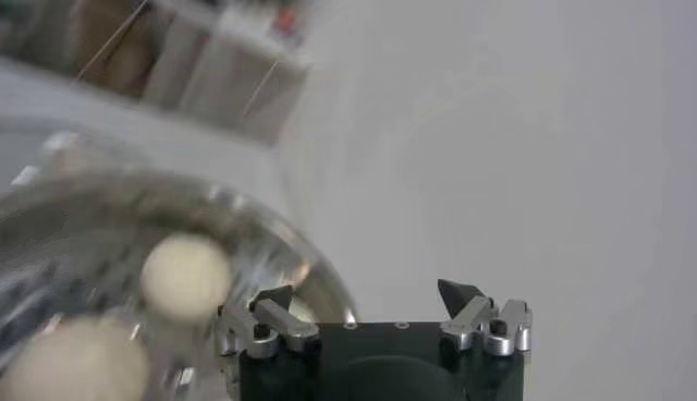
Of the surface at (249,74) and the surface at (557,46), the one nearer the lens is the surface at (557,46).
A straight line from the surface at (164,129) to the surface at (586,129) would be 28.0 inches long.
Between the surface at (627,85) and the surface at (164,129), the greater distance from the camera belongs to the surface at (164,129).
By my estimate, the surface at (586,129) is 15.9 inches from the camera.
The surface at (557,46) lies at a distance from the surface at (249,74) of about 33.4 inches.
